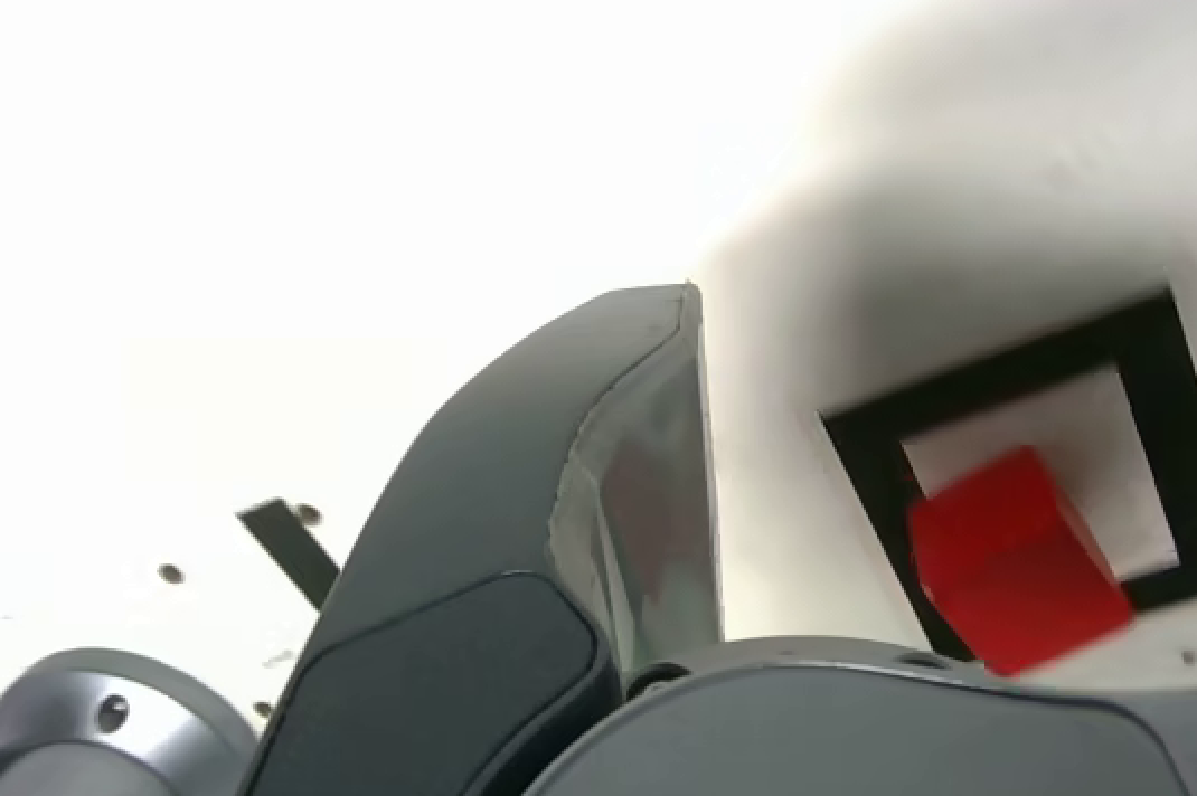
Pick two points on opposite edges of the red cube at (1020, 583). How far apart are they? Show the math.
Physical size ≈ 5.4 cm
Opposite edges: (958, 478), (1063, 655)
Size in the image = √((1063 − 958)² + (655 − 478)²) = 206 px
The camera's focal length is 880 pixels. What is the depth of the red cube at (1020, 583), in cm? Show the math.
Depth = focal length × physical size ÷ size in the image = 880 × 5.4 ÷ 206 = 23.1 cm
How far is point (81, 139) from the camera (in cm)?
23.6
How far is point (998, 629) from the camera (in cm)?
23.5
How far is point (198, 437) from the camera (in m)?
0.28
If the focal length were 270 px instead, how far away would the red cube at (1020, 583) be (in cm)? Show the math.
Depth = focal length × physical size ÷ size in the image = 270 × 5.4 ÷ 206 = 7.1 cm
